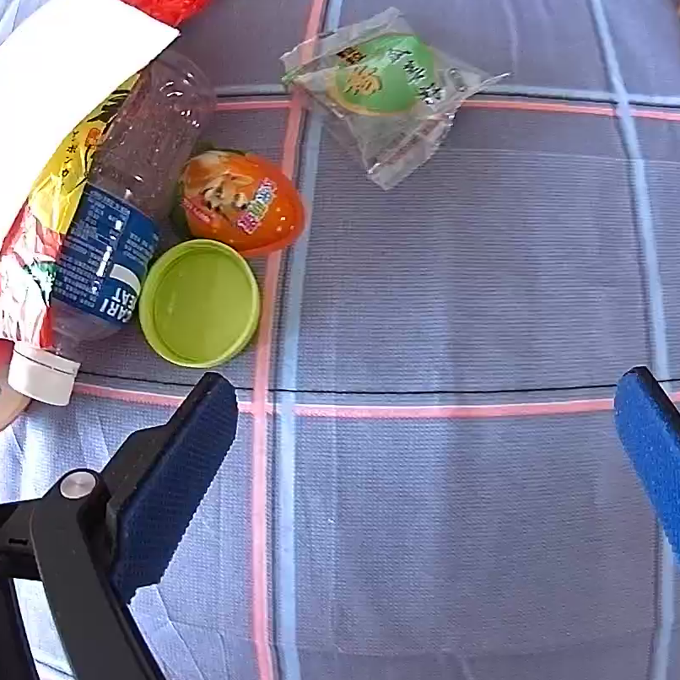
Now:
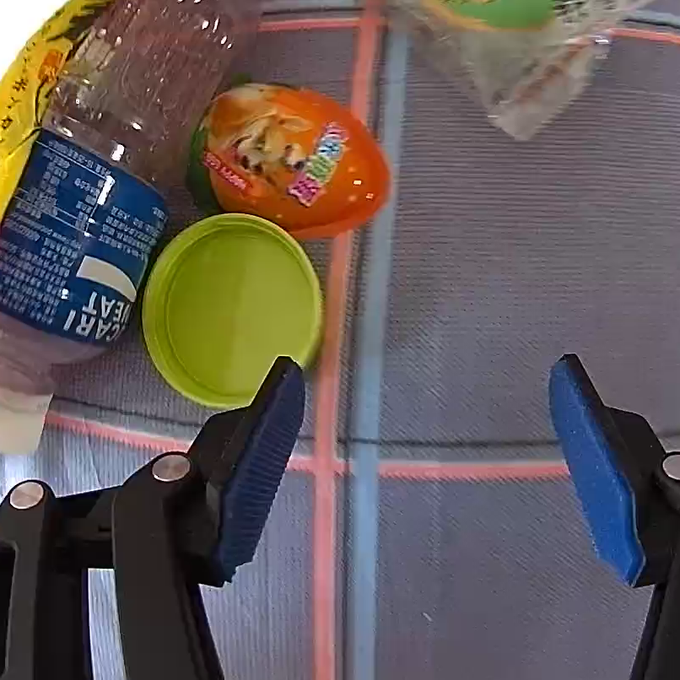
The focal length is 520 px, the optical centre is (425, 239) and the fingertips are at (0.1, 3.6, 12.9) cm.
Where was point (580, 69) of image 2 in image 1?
[433, 138]
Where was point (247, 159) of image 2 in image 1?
[210, 202]
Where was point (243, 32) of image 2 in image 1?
[208, 116]
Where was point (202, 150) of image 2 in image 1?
[180, 196]
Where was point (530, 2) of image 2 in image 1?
[400, 92]
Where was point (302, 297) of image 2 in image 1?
[245, 296]
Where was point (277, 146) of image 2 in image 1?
[230, 194]
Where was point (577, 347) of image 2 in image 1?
[429, 328]
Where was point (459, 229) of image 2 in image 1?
[350, 249]
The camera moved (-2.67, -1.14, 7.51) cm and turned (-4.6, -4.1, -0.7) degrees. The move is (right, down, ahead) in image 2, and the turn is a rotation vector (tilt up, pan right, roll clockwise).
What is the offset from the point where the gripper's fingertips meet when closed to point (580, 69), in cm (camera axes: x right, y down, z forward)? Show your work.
In image 1: (433, 138)
Lens distortion: too large to triangulate
Estimated depth ~ 14.7 cm
Right of the camera ~ 4.7 cm
Down from the camera ~ -5.2 cm
From the fingertips = (right, down, depth) - fingertips = (4.7, -5.2, 14.7) - (0.1, 3.6, 12.9) = (4.6, -8.8, 1.8) cm
Between the fingers? no
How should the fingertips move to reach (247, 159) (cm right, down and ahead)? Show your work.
In image 1: (210, 202)
Lens distortion: too large to triangulate
Estimated depth ~ 14.2 cm
Right of the camera ~ -5.1 cm
Down from the camera ~ -2.3 cm
From the fingertips = (right, down, depth) - fingertips = (-5.1, -2.3, 14.2) - (0.1, 3.6, 12.9) = (-5.2, -5.9, 1.3) cm
Between the fingers? no
